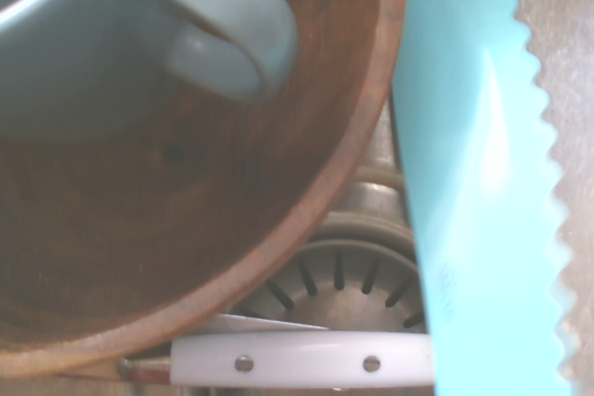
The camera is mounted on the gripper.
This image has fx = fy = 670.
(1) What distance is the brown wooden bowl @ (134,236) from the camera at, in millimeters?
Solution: 196 millimeters
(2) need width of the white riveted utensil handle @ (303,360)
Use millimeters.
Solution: 15 millimeters
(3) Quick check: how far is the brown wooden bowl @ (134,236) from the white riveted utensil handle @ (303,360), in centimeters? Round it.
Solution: 6 centimeters
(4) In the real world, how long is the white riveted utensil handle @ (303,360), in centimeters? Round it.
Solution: 7 centimeters
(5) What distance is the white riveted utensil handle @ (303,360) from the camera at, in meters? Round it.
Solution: 0.19 meters
